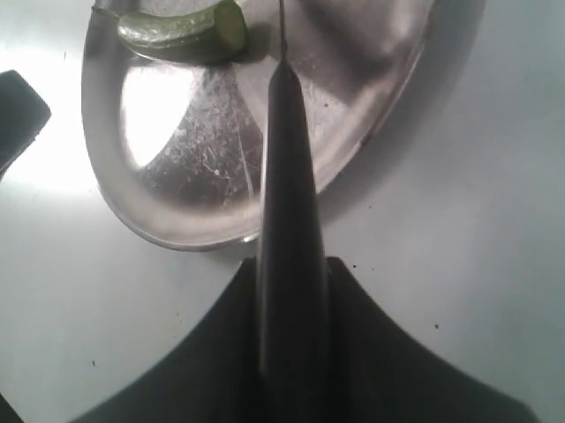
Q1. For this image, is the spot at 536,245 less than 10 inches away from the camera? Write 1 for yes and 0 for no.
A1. 1

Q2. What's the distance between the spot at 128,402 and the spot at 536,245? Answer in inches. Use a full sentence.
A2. The distance separating the spot at 128,402 and the spot at 536,245 is roughly 5.3 inches.

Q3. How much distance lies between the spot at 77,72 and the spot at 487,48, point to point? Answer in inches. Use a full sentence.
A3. The vector from the spot at 77,72 to the spot at 487,48 has a length of 12.8 inches.

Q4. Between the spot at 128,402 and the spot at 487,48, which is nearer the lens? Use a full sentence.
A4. For the spot at 487,48 versus the spot at 128,402, closer to the camera is the spot at 128,402.

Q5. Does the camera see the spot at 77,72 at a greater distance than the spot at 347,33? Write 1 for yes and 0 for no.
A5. 1

